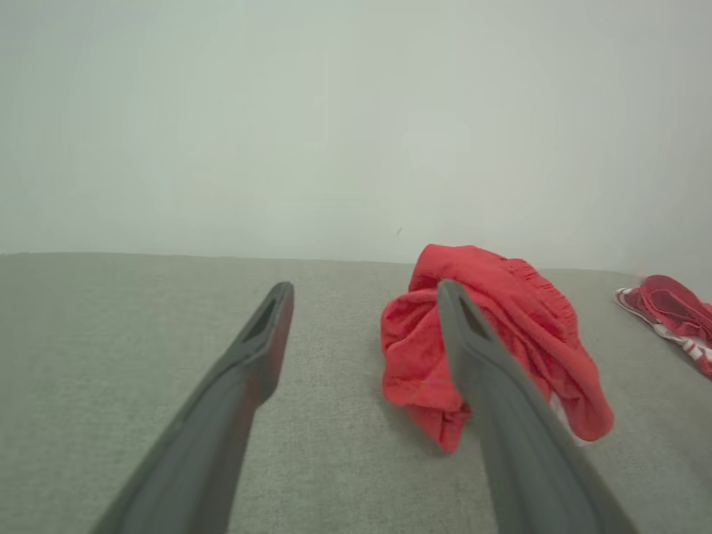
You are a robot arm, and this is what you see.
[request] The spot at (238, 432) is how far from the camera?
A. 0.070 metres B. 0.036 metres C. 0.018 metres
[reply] A
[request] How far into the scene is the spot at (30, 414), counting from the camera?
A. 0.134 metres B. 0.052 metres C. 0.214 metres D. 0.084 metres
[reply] C
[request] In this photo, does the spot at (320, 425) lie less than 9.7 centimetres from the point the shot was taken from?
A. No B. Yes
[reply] A
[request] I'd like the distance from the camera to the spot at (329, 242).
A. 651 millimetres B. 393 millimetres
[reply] A
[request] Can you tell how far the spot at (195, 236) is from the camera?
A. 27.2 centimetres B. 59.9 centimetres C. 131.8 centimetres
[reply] B
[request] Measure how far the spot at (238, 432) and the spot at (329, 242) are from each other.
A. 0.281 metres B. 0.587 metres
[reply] B
